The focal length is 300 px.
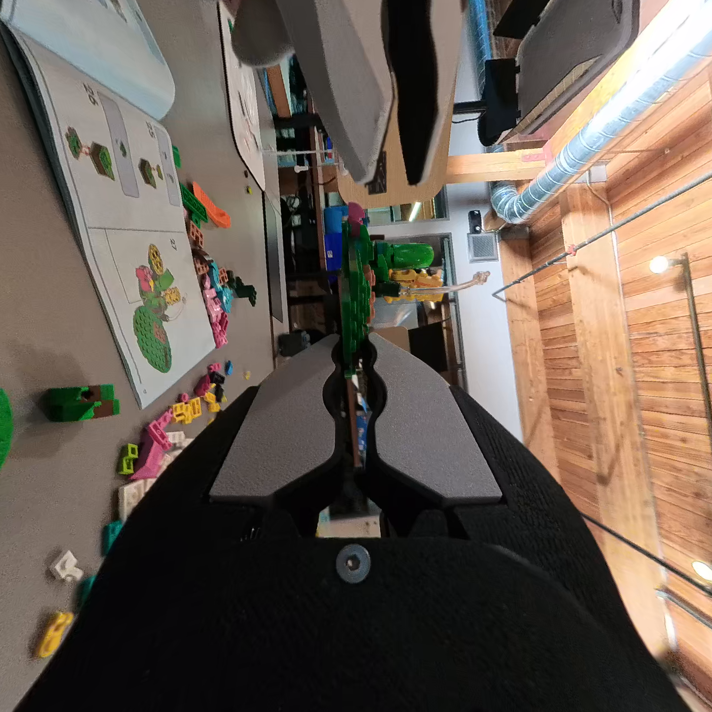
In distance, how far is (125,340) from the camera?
191 millimetres

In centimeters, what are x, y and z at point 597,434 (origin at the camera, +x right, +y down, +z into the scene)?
(222.0, 72.1, 274.5)

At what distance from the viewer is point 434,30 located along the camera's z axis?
0.308ft

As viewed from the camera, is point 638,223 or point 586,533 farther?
point 638,223

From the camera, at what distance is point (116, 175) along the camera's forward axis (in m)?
0.190

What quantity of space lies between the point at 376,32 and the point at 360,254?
0.209ft

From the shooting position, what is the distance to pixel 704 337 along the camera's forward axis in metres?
2.182

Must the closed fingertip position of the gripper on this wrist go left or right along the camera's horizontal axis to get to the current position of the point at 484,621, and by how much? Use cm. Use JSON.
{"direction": "right", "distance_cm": 1.9}

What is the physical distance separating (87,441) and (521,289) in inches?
183.35

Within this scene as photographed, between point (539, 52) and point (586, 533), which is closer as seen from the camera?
point (586, 533)

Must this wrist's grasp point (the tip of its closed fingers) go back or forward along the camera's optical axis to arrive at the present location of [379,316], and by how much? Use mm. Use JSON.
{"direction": "forward", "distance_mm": 3985}

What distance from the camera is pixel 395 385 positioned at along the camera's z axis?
0.311ft

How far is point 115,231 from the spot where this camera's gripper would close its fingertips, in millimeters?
171

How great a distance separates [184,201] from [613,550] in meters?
3.948

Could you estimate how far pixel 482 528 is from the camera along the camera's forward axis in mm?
58

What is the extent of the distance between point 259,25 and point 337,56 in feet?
0.127

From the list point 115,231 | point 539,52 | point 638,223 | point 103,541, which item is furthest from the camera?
point 638,223

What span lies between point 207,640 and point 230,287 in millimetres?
383

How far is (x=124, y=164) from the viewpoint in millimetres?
198

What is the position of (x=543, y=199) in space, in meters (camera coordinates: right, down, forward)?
(1.681, -1.401, 2.678)

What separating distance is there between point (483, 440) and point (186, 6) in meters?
0.505

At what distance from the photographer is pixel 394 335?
1.849 metres

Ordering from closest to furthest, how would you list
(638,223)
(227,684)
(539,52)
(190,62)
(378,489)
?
(227,684) < (378,489) < (190,62) < (539,52) < (638,223)

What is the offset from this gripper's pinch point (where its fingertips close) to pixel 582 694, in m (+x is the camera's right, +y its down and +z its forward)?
(0.029, 0.051, -0.107)

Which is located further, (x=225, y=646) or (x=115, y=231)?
(x=115, y=231)

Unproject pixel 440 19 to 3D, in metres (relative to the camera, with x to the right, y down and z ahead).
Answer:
(0.027, -0.107, 0.095)

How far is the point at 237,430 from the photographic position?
0.079 metres
